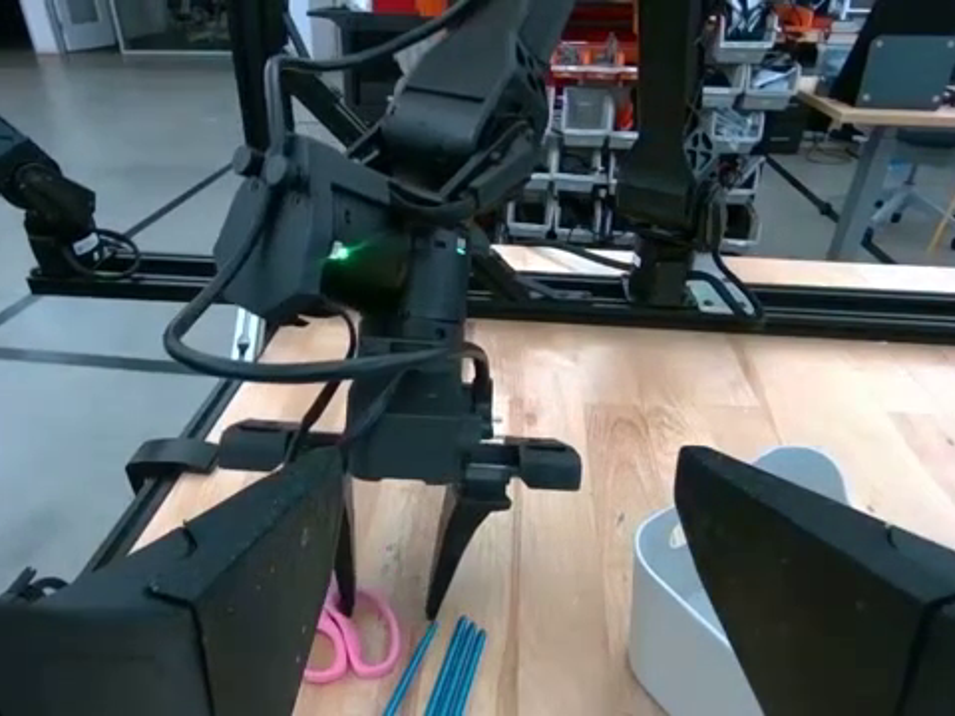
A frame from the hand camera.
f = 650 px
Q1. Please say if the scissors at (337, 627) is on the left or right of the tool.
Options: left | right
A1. left

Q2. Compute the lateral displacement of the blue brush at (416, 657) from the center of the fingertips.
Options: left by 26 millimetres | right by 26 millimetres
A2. left by 26 millimetres

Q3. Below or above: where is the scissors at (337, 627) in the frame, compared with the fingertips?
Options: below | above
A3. below

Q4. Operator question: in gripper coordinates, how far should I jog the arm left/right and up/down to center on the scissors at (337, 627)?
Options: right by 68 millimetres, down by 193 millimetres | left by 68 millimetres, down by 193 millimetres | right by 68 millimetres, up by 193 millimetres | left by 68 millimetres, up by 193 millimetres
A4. left by 68 millimetres, down by 193 millimetres

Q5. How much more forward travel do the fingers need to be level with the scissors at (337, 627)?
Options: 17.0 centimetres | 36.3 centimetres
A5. 17.0 centimetres

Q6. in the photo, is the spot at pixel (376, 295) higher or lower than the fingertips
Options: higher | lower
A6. higher

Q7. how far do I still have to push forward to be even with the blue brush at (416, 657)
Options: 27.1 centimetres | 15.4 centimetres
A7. 15.4 centimetres

